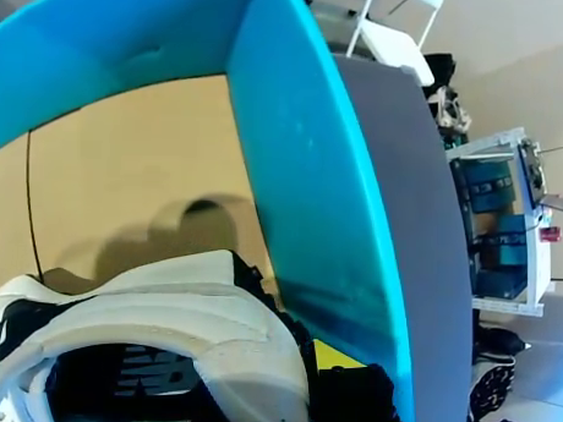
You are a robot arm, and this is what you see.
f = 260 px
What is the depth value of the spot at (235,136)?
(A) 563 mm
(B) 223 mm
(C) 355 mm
(B) 223 mm
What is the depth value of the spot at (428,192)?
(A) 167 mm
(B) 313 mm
(B) 313 mm
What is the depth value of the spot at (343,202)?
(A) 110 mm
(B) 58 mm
(A) 110 mm
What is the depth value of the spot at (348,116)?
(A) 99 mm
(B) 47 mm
(A) 99 mm
